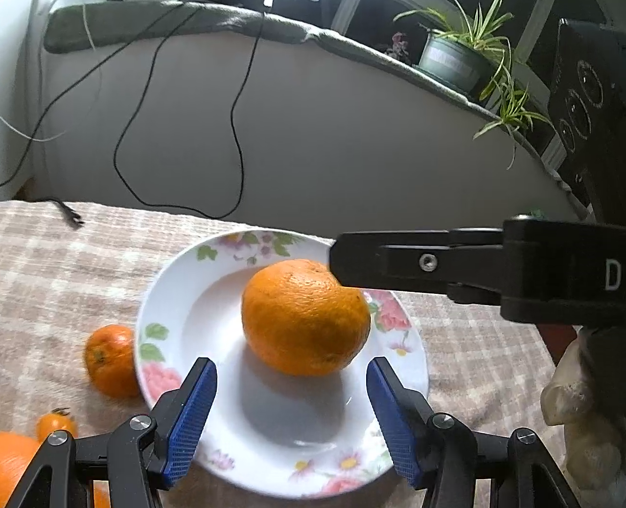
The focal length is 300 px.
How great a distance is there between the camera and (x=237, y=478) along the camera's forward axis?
98 millimetres

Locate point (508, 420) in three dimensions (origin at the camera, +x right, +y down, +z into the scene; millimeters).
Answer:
(192, 151, 211)

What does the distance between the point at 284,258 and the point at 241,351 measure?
0.078m

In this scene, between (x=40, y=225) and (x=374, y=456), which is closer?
(x=374, y=456)

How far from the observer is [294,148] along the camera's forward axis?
0.506 meters

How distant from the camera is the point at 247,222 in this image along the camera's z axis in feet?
1.960

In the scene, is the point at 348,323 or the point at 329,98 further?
the point at 329,98

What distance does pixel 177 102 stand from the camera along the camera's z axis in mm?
396

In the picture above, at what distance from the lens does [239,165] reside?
0.507 meters

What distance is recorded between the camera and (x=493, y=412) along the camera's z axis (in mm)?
212

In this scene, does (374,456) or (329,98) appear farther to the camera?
(329,98)

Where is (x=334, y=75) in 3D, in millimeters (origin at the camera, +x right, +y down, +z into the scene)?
(39, -288, 423)

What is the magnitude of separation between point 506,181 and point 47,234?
85.7 centimetres

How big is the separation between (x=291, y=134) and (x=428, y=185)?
1.032 feet

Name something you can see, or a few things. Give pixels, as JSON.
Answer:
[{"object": "checked cloth", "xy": [29, 263]}]

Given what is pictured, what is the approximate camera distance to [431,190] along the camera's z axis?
2.050 feet

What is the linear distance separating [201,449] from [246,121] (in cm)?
46.4

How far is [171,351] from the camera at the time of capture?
5.54 inches
